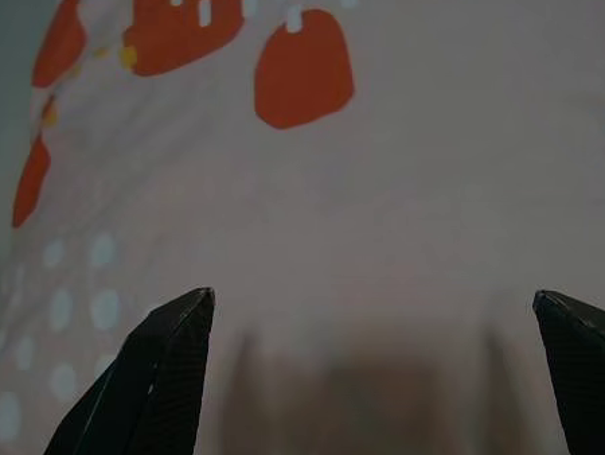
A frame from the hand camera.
Taking depth into account, the surface at (81, 438) and the surface at (182, 365) are 2.3 cm apart.
Of the surface at (182, 365) and the surface at (237, 108), the one sitting further away is the surface at (237, 108).
From the surface at (327, 224) to the surface at (237, 108) it is 6.4 cm.
The surface at (520, 133) lies at roughly 17.8 cm from the camera.
The surface at (327, 224) is at a depth of 17.8 cm.
The depth of the surface at (81, 438) is 6.9 cm.
